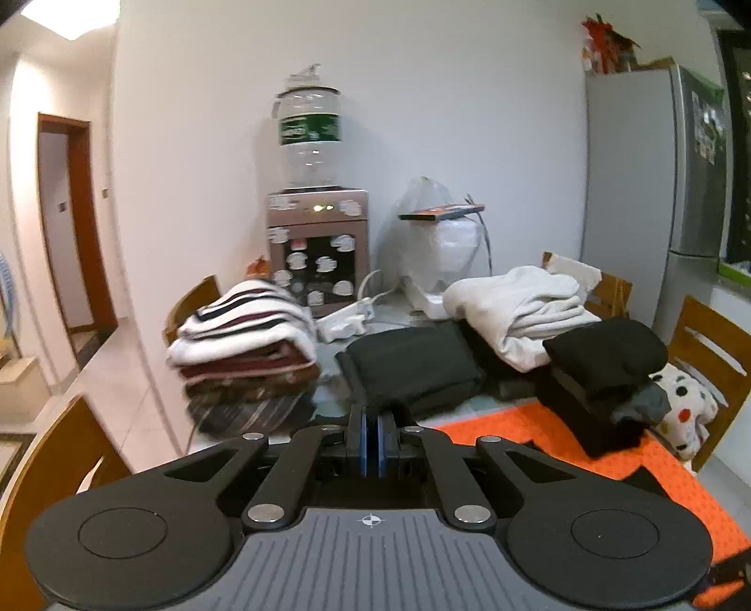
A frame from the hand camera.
compared to the fridge seen at x=655, y=181, the black garment seen at x=421, y=370 is more to the left in this shot.
In distance from the camera, the fridge seen at x=655, y=181 compared with the black garment seen at x=421, y=370 is farther.
The black garment seen at x=421, y=370 is the target; the vertical direction the fridge seen at x=655, y=181 needs to travel in the image is down.
